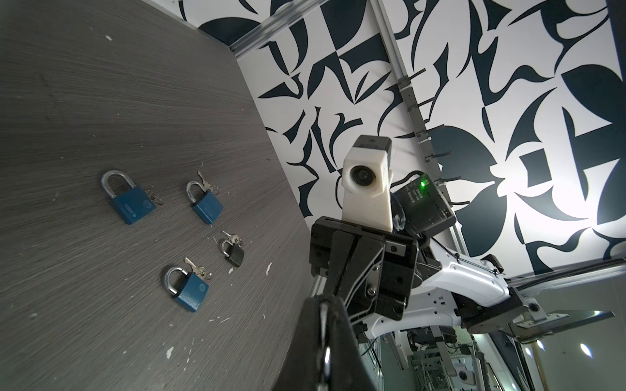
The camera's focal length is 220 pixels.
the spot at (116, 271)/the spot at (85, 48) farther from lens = spot at (85, 48)
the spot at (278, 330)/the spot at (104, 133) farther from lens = spot at (278, 330)
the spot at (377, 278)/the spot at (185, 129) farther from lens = spot at (185, 129)
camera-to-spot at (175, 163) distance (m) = 0.363
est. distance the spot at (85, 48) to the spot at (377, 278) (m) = 0.453
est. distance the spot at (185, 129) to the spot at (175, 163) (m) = 0.076
